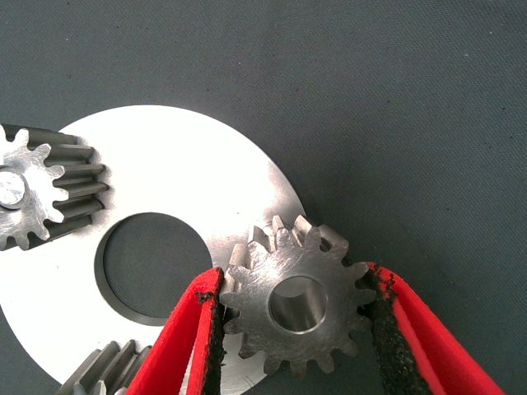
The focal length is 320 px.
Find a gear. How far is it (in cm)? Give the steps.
Pixel: (291, 327)
Endpoints: (226, 276), (369, 322)
Apparent span = √((369 − 226)² + (322 − 276)²) = 150 px
Physical span ≈ 4.0 cm
Depth = focal length × physical span / apparent span = 320 × 4.0 / 150 = 8.5 cm
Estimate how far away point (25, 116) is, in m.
0.132
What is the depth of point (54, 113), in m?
0.132
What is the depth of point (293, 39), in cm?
13.0
